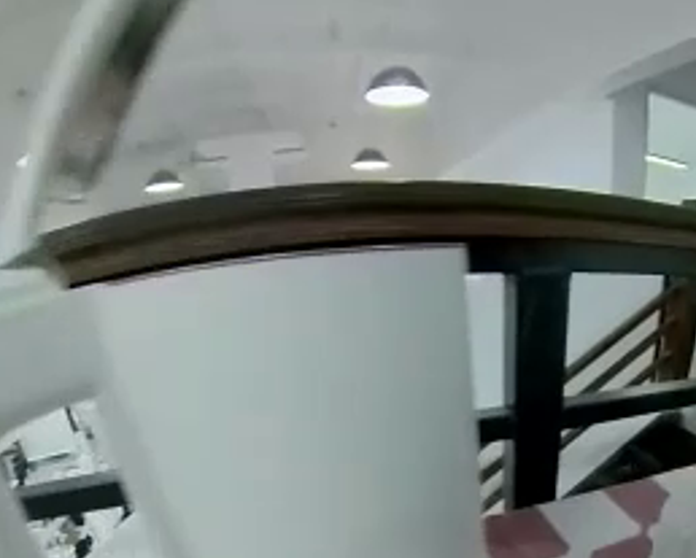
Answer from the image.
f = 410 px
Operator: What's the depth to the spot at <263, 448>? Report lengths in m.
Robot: approx. 0.104 m
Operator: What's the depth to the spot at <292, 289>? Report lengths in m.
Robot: approx. 0.103 m
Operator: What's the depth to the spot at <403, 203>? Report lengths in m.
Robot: approx. 0.348 m
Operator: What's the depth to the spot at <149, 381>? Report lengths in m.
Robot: approx. 0.103 m
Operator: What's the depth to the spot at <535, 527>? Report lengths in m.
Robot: approx. 0.272 m
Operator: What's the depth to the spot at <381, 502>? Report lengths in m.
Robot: approx. 0.110 m
